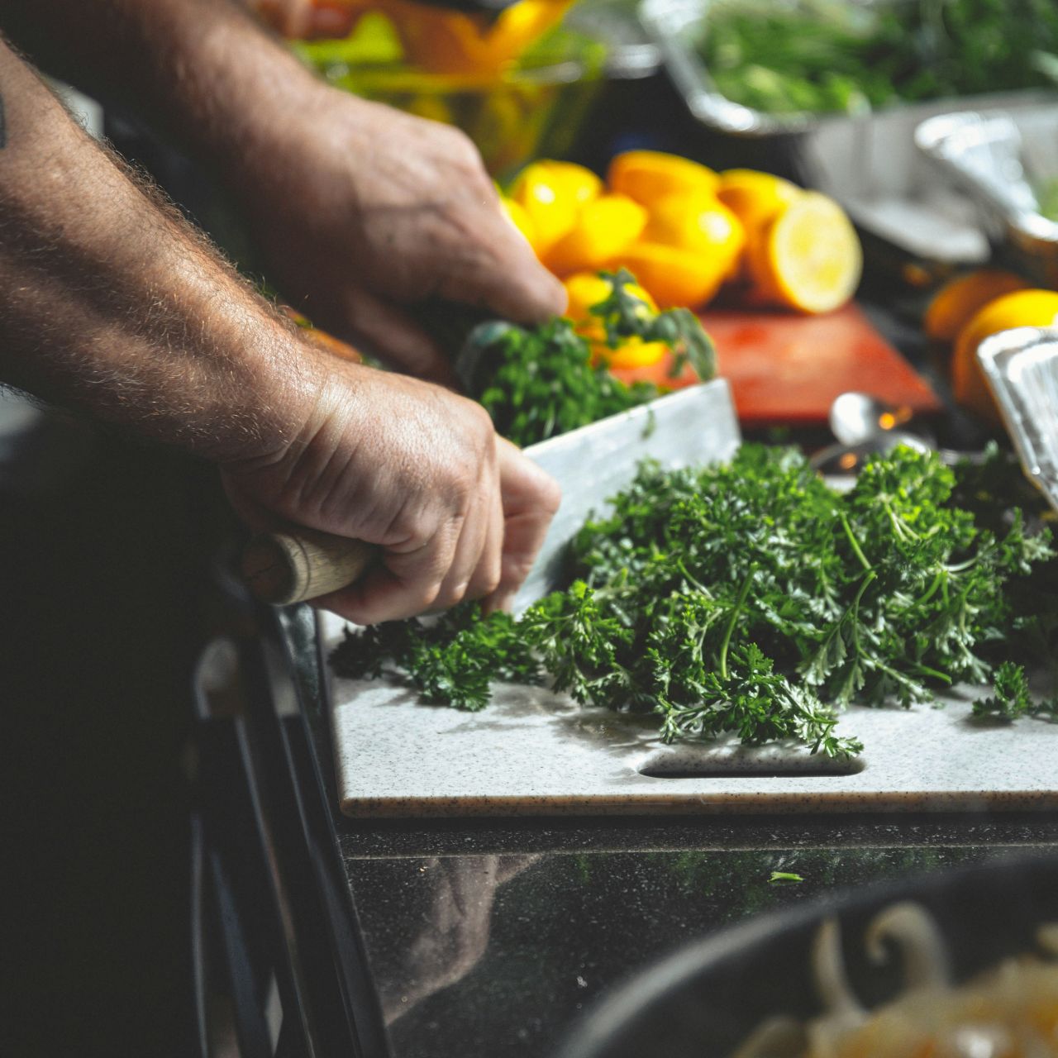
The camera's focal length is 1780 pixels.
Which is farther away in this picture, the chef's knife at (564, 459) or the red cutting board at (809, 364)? the red cutting board
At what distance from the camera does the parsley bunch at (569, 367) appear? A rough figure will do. 34 inches
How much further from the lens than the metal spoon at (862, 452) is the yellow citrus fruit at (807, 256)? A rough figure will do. 10 inches
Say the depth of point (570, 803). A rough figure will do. 28 inches
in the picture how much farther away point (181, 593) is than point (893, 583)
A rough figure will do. 20 inches
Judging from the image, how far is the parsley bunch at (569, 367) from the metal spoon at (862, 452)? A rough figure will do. 7 inches
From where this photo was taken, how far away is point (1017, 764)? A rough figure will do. 28 inches
